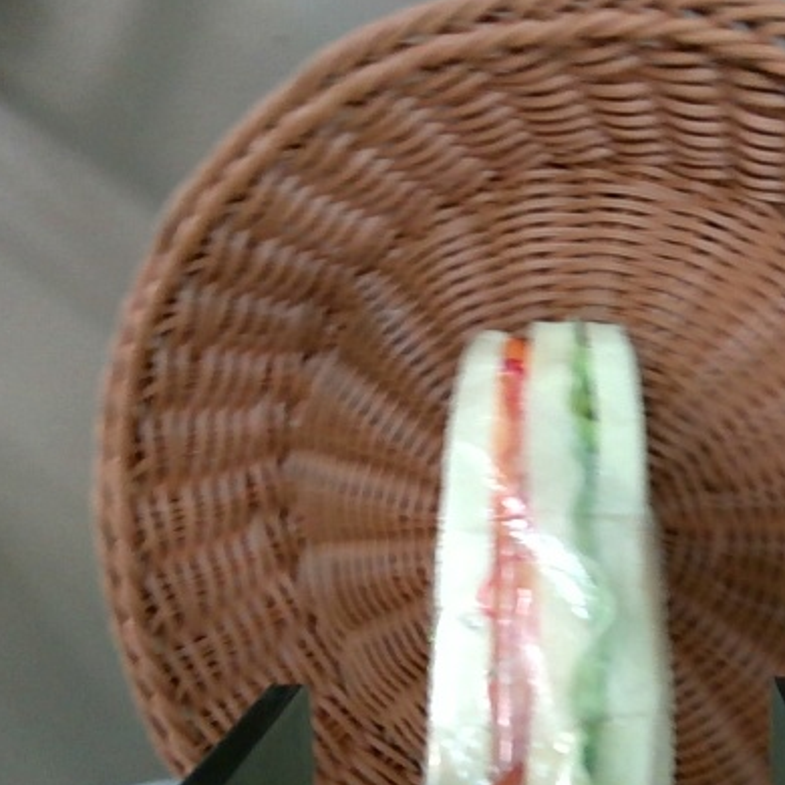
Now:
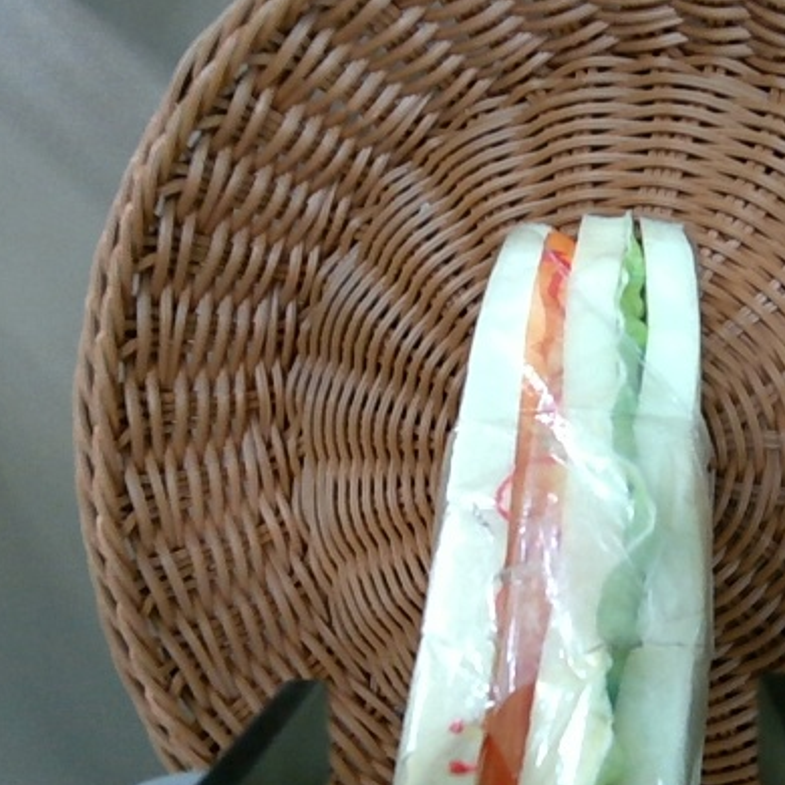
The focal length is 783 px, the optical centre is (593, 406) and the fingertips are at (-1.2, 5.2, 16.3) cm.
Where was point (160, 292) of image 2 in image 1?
[162, 415]
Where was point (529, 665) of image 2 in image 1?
[520, 746]
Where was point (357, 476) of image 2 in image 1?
[354, 554]
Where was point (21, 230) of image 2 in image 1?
[15, 346]
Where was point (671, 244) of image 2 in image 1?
[613, 346]
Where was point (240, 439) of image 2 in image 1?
[245, 532]
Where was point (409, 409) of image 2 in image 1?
[396, 494]
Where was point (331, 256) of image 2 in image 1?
[312, 359]
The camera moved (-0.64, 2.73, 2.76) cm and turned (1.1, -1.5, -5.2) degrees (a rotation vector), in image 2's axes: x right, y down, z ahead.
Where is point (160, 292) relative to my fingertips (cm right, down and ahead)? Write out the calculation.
Match in image 1: (162, 415)
Lens distortion: small
Without the rotation = (162, 415) rotated by (-1.1, 1.5, 5.2) degrees = (189, 392)
Parallax in y = 392 - 292 = 100 px
Pixels from centre = 392 - 406 = -14 px
Depth = (focal length · move down - pixels from centre · move ahead) / parallax = (783 · 2.73 - (-14) · 2.76) / 100 = (2137.59 - (-38.64)) / 100 = 2176.23 / 100 = 21.8 cm
Right of the camera = (x - centre x) · depth / focal length = (160 - 593) · 21.8 / 783 = -12.1 cm
Down from the camera = (y - centre y) · depth / focal length = (292 - 406) · 21.8 / 783 = -3.2 cm
From the fingertips = (right, down, depth) - fingertips = (-12.1, -3.2, 21.8) - (-1.2, 5.2, 16.3) = (-10.9, -8.4, 5.5) cm
If I closed now, would that point be between the fingertips? no
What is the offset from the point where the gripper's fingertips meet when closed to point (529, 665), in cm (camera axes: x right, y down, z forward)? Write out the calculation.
Match in image 1: (520, 746)
Lens distortion: small
Without the rotation = (520, 746) rotated by (-1.1, 1.5, 5.2) degrees = (509, 756)
Parallax in y = 756 - 665 = 91 px
Pixels from centre = 756 - 406 = 350 px
Depth = (focal length · move down - pixels from centre · move ahead) / parallax = (783 · 2.73 - 350 · 2.76) / 91 = (2137.59 - 966) / 91 = 1171.59 / 91 = 12.9 cm
Right of the camera = (x - centre x) · depth / focal length = (529 - 593) · 12.9 / 783 = -1.1 cm
Down from the camera = (y - centre y) · depth / focal length = (665 - 406) · 12.9 / 783 = 4.3 cm
From the fingertips = (right, down, depth) - fingertips = (-1.1, 4.3, 12.9) - (-1.2, 5.2, 16.3) = (0.1, -0.9, -3.4) cm
If I closed now, would that point be between the fingertips? maybe
